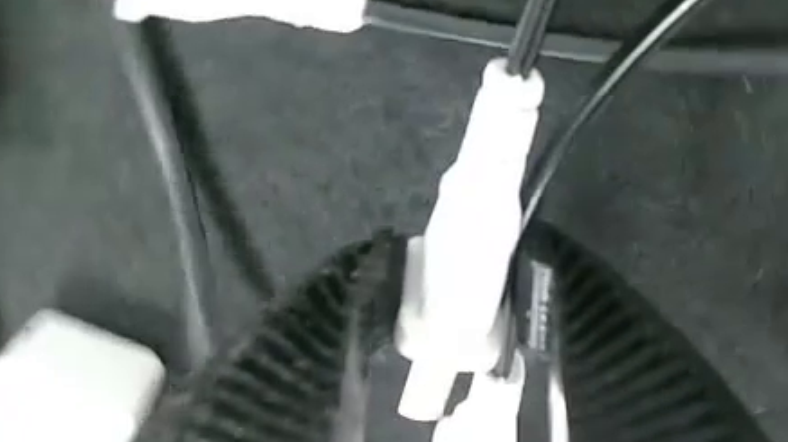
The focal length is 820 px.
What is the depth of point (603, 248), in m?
0.175
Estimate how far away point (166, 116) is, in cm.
16.4
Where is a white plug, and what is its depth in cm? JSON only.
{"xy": [449, 325], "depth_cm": 12.5}
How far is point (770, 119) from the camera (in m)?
0.159
